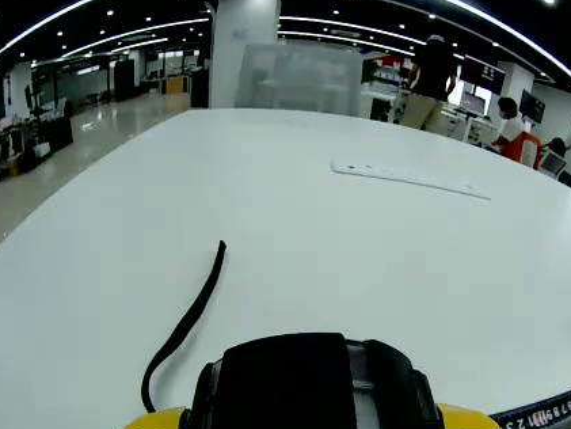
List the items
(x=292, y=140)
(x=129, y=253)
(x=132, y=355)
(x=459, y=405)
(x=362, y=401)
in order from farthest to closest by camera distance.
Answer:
1. (x=292, y=140)
2. (x=129, y=253)
3. (x=132, y=355)
4. (x=459, y=405)
5. (x=362, y=401)

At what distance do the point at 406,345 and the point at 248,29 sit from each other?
584.3 centimetres

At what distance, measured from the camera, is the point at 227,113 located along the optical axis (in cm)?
79.6

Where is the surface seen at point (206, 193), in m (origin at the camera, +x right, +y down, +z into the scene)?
(-0.094, -0.027, 0.335)

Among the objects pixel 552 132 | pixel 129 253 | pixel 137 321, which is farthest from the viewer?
pixel 552 132

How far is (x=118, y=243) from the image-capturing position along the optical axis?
0.806 feet

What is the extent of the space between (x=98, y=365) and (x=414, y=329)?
0.22 metres

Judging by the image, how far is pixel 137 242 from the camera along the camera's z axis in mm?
249

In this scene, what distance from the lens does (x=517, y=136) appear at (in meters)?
2.22

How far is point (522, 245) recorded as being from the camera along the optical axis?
11.41 inches

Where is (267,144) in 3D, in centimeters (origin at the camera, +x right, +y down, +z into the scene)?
(-3.4, -12.9, 52.0)

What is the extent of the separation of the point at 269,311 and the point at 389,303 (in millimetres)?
89

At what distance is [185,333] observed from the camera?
16.0 cm

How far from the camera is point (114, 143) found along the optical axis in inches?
119.02

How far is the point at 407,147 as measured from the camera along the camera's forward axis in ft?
2.05

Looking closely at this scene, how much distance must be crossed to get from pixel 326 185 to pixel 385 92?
3.59 meters

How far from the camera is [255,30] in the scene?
4.68 metres

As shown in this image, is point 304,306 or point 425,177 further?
point 425,177

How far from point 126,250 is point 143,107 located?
5242 millimetres

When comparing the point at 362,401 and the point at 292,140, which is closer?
the point at 362,401

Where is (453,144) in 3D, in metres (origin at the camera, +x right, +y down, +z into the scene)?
(0.515, -0.244, 0.782)

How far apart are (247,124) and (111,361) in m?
0.61
